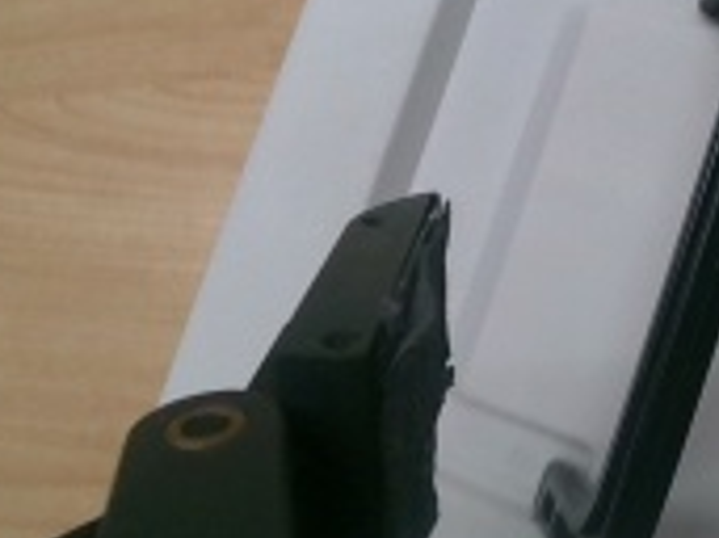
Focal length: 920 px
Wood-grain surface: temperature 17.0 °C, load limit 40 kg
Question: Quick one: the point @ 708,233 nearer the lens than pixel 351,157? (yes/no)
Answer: Yes.

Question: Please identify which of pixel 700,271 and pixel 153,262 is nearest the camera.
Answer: Pixel 700,271.

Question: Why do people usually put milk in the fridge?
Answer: Keeping milk cold slows the growth of bacteria, so it stays fresh for longer.

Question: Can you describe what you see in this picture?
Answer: A dark gripper finger with a rough, torn-looking edge reaches over a white surface with grey stripes, beside a light wood-grain surface on the left and a long black bar on the right.

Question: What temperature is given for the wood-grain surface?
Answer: The wood-grain surface is listed at 17.0 °C.

